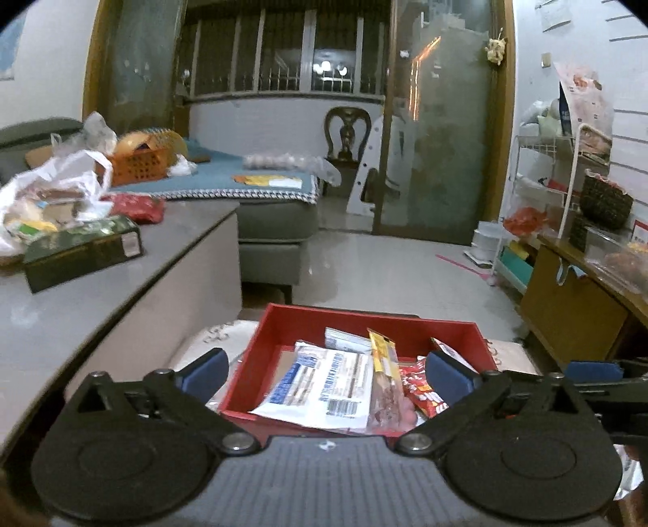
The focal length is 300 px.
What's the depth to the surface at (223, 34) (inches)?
~95.3 inches

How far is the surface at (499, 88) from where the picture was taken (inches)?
~54.9 inches

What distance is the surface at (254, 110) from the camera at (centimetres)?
~279.1 centimetres

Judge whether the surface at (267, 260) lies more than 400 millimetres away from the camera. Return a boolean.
true

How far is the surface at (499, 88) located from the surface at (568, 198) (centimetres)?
~117.1 centimetres

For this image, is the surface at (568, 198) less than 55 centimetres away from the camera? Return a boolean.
false

